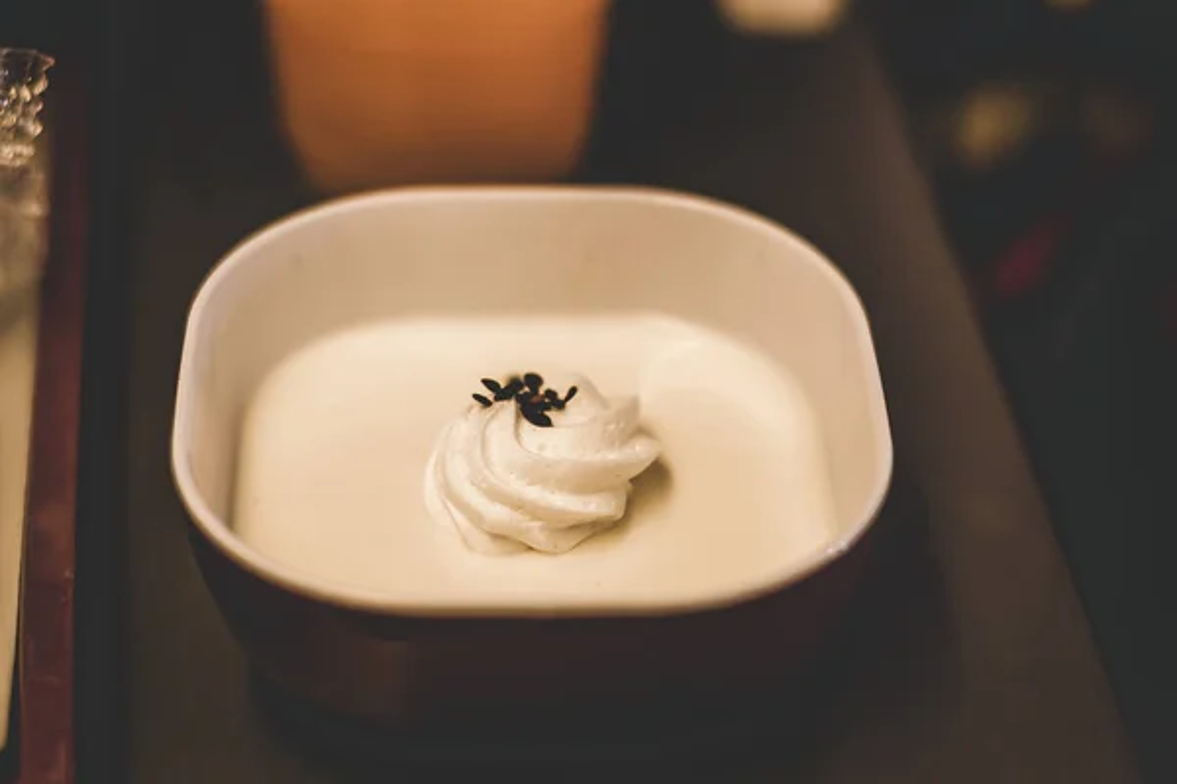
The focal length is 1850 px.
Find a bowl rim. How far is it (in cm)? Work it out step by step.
Pixel: (442, 608)
Endpoints: (177, 420), (883, 402)
Apparent size = √((883 − 177)² + (420 − 402)²) = 706 px
Actual size ≈ 8.9 cm
Distance from the camera = focal length × actual size / apparent size = 1850 × 8.9 / 706 = 23.3 cm
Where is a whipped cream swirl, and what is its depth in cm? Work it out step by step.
Pixel: (538, 473)
Endpoints: (428, 500), (656, 441)
Apparent size = √((656 − 428)² + (500 − 441)²) = 236 px
Actual size ≈ 3.4 cm
Distance from the camera = focal length × actual size / apparent size = 1850 × 3.4 / 236 = 26.7 cm
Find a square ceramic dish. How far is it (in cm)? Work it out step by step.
Pixel: (485, 277)
Endpoints: (173, 465), (879, 400)
Apparent size = √((879 − 173)² + (465 − 400)²) = 709 px
Actual size ≈ 10.7 cm
Distance from the camera = focal length × actual size / apparent size = 1850 × 10.7 / 709 = 27.9 cm
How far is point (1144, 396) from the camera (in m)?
0.37
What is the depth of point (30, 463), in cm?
26.5
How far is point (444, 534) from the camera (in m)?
0.27
